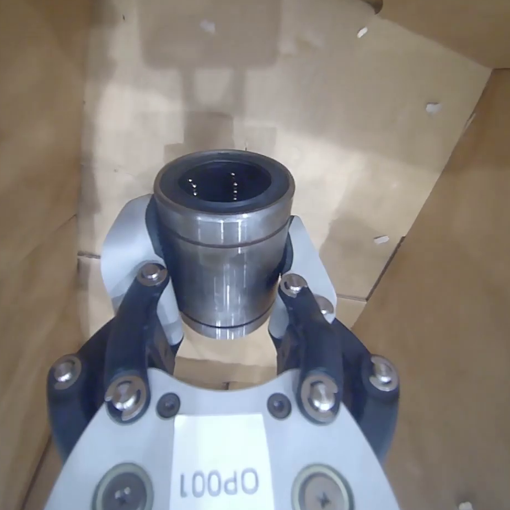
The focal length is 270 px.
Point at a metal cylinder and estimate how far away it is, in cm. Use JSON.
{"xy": [224, 206], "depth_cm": 8.7}
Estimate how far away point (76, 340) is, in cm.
20.4
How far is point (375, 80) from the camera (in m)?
0.141
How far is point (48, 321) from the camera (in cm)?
15.1
